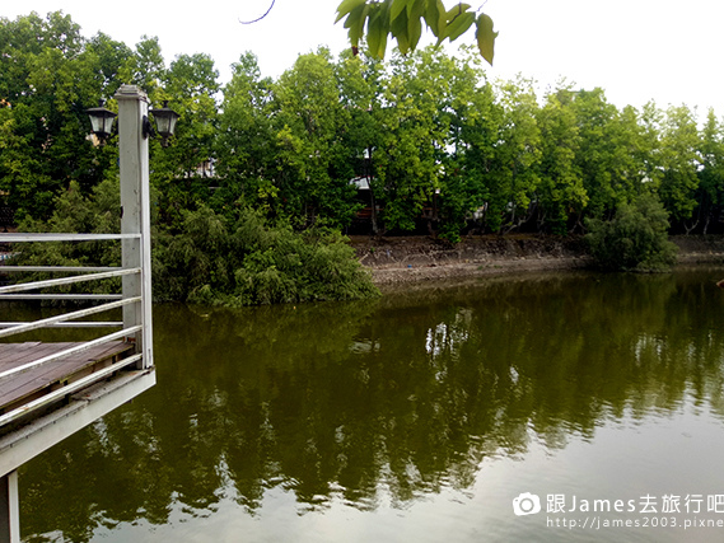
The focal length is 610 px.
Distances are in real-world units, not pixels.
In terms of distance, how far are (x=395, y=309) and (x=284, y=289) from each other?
4.02 meters

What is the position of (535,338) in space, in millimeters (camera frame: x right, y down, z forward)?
(4752, 1851, 16580)

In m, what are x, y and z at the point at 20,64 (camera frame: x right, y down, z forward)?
(-14.53, -8.84, 26.19)

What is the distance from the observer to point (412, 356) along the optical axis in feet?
47.4

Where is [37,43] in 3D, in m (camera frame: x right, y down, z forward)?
(-14.18, -9.96, 26.84)

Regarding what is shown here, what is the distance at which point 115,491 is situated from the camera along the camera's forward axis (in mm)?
7905

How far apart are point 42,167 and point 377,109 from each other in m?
14.7

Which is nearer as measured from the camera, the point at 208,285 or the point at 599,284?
the point at 208,285

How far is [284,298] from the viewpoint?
21.7 metres

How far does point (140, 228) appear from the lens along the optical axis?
4683mm

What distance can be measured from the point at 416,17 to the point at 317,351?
13.2 meters

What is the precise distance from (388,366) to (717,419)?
6407 millimetres

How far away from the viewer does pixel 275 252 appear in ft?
73.0

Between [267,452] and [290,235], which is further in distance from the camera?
[290,235]

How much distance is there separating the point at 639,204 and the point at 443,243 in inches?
482

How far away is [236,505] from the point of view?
24.9 ft

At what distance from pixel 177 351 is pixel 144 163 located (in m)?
10.6

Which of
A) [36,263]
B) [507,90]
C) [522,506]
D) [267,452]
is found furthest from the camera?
[507,90]

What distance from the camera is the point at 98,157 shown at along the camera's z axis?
25.2 meters

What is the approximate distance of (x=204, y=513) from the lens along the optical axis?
7419 millimetres

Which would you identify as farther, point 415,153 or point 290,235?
point 415,153

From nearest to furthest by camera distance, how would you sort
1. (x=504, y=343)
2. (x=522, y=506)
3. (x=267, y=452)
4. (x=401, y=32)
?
(x=401, y=32) → (x=522, y=506) → (x=267, y=452) → (x=504, y=343)

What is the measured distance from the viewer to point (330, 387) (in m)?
12.1
